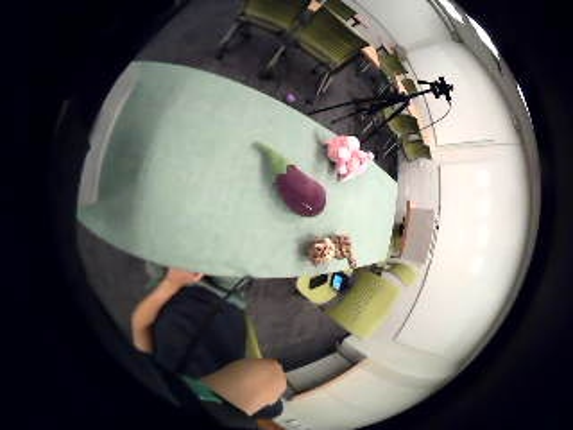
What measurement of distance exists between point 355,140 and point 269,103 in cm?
26.8

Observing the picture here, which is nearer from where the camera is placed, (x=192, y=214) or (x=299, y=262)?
(x=192, y=214)

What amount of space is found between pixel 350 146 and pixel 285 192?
0.23 metres

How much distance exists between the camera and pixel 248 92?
0.885 feet

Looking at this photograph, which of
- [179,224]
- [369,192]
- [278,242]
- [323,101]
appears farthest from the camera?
[323,101]

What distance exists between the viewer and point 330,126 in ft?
4.45

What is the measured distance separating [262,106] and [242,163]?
0.17m

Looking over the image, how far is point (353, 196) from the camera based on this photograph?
474 millimetres

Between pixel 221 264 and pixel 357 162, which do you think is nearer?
pixel 221 264

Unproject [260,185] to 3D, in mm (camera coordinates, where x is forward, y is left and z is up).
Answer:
(311, 71, 51)

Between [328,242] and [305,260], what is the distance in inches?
3.56

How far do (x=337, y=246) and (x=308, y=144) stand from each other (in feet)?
1.03

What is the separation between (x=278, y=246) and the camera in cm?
33.9

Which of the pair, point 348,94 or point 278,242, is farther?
point 348,94

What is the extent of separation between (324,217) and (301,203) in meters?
0.14

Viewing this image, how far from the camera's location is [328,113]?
133.8 cm

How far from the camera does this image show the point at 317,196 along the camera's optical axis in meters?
0.31

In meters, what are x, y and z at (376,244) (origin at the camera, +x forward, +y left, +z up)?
(0.593, -0.432, -0.189)

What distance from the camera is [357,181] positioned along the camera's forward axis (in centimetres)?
48.3

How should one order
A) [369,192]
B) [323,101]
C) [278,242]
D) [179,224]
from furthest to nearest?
[323,101] > [369,192] > [278,242] > [179,224]

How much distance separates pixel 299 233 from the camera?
1.216 ft

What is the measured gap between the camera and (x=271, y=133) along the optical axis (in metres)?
0.31

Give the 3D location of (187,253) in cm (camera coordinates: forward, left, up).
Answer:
(23.6, 22.4, -10.1)
